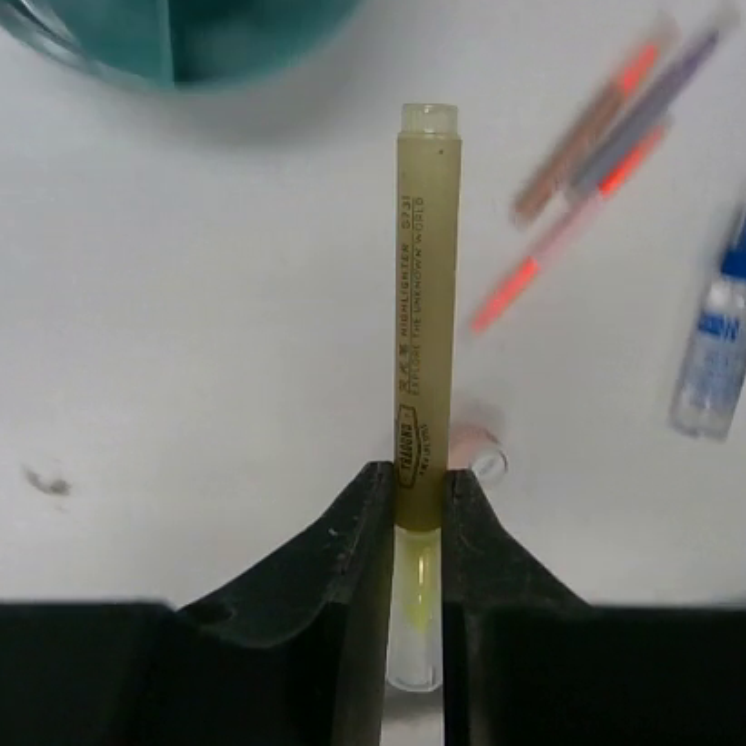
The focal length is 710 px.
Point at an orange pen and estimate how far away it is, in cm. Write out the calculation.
Location: (598, 115)
Edges: (514, 220), (672, 22)
Size in the image = √((672 − 514)² + (220 − 22)²) = 253 px
True size ≈ 12.2 cm
Distance from the camera = focal length × true size ÷ size in the image = 710 × 12.2 ÷ 253 = 34.2 cm
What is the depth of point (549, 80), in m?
0.34
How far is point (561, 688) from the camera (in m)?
0.03
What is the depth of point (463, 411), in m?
0.39
